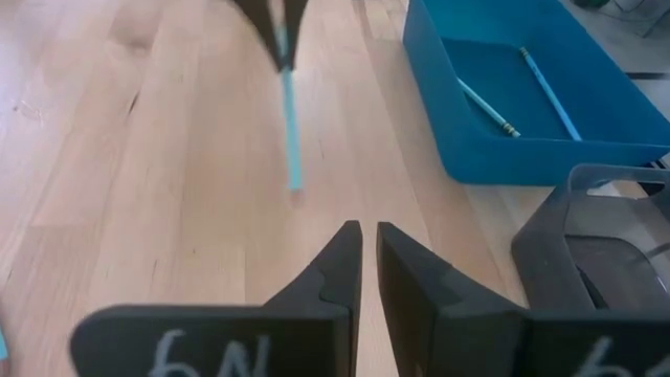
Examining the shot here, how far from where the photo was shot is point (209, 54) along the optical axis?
35.6 cm

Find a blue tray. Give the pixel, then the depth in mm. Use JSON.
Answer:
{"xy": [476, 157], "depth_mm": 274}

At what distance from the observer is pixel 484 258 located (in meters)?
0.26

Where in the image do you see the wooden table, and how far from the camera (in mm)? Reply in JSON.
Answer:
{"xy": [137, 157], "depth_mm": 267}

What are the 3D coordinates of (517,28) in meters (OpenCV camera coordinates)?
(0.237, -0.203, 0.435)

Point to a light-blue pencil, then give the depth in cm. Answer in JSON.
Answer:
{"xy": [290, 136], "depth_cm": 30.3}

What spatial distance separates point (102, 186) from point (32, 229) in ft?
0.16

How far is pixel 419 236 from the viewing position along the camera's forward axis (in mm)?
264

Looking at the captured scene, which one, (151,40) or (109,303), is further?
(151,40)

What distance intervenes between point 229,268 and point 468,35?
1.355 feet

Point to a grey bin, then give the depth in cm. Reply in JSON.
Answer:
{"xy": [586, 246], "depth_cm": 27.7}

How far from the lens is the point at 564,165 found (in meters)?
0.28

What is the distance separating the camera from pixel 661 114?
28.7 centimetres

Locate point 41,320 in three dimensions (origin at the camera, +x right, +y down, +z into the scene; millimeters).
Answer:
(-168, 77, 192)

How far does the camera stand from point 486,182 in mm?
302

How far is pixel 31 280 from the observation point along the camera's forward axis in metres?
0.20

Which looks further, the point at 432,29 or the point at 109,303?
the point at 432,29

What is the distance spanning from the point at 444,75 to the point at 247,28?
0.773ft

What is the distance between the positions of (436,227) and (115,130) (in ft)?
0.90

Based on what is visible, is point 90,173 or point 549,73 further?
point 549,73

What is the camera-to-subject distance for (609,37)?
240.4 cm
